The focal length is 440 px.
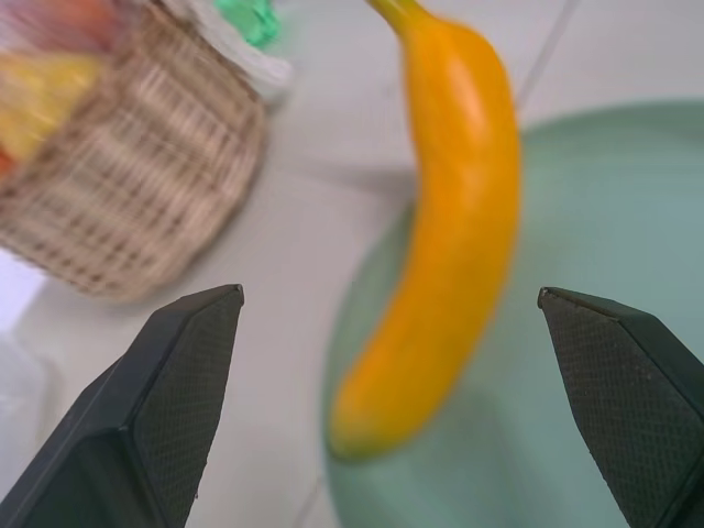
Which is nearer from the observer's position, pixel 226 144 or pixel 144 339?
pixel 144 339

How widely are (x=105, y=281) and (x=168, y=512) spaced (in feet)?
0.868

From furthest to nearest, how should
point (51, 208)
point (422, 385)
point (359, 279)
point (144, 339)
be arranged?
point (51, 208) → point (359, 279) → point (422, 385) → point (144, 339)

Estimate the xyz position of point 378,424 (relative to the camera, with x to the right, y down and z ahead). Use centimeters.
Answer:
(0.9, 5.4, 14.8)

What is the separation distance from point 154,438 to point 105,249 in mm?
252

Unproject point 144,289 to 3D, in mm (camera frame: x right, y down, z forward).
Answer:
(-143, 17, 299)

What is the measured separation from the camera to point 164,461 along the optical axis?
6.3cm

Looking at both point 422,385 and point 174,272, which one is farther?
point 174,272

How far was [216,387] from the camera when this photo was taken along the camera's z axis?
84 mm

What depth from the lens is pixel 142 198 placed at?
0.879ft

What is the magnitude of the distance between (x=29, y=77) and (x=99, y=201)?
0.075 metres

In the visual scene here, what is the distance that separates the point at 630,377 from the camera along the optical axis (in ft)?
0.228

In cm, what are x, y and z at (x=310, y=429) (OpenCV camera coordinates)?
(-1.7, 6.9, 18.1)

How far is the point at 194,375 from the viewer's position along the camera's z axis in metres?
0.074

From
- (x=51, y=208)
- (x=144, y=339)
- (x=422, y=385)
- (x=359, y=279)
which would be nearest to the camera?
(x=144, y=339)

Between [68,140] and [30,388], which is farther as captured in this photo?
[30,388]

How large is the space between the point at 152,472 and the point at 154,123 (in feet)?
0.791

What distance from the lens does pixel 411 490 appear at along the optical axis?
0.145 meters

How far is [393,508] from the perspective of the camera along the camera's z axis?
0.144 meters

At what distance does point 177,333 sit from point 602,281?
0.445ft

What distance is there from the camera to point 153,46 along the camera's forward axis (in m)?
0.253

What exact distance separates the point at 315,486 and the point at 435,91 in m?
0.156

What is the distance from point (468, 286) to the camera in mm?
145
